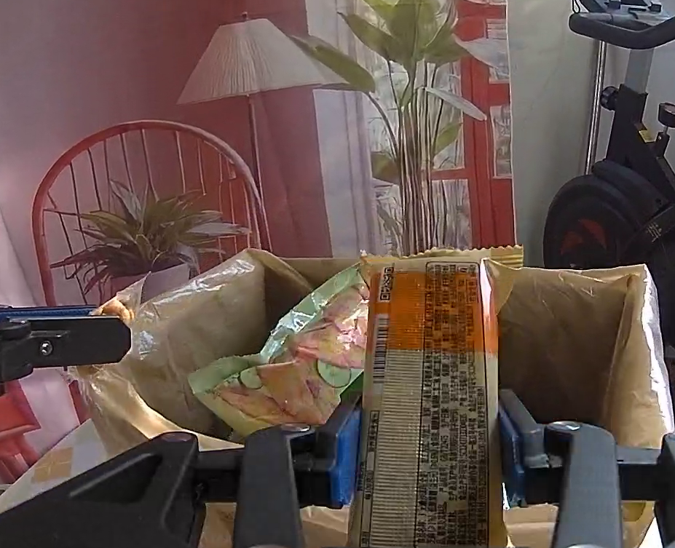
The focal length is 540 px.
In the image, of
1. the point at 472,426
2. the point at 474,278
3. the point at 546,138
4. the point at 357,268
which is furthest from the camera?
the point at 546,138

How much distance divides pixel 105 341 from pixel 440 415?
0.110 metres

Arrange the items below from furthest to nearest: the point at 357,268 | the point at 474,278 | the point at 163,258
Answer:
the point at 163,258 → the point at 357,268 → the point at 474,278

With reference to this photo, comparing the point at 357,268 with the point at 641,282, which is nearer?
the point at 641,282

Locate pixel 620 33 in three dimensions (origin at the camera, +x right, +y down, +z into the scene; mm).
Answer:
(424, -378, 698)

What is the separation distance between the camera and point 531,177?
137.4 centimetres

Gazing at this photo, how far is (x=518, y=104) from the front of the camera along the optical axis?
4.261ft

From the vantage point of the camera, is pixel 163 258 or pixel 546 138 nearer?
pixel 163 258

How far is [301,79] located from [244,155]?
0.505ft

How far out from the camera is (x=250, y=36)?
0.797 meters

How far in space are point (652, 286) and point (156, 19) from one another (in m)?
0.773

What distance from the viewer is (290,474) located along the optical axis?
0.081 metres

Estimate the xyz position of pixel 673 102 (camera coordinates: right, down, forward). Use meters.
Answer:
(0.807, -0.429, 1.101)

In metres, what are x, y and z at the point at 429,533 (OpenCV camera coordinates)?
(0.017, 0.054, 0.102)

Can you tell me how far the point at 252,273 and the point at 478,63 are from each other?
0.706m

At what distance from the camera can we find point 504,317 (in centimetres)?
33.7

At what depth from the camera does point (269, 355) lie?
13.01 inches

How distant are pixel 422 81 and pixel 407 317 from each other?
2.803 ft

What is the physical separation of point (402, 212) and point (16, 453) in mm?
901

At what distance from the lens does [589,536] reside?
58 mm

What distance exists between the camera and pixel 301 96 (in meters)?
0.858

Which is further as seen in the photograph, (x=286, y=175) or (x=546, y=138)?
(x=546, y=138)

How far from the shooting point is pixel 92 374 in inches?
10.50
